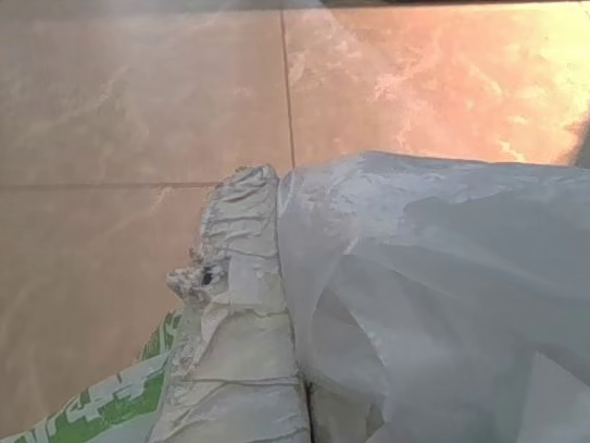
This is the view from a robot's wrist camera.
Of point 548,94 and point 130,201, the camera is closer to point 130,201.
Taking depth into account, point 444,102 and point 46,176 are 2.3 feet apart.
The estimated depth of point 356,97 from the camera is 4.1 feet.
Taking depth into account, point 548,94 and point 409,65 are 0.8 feet apart.
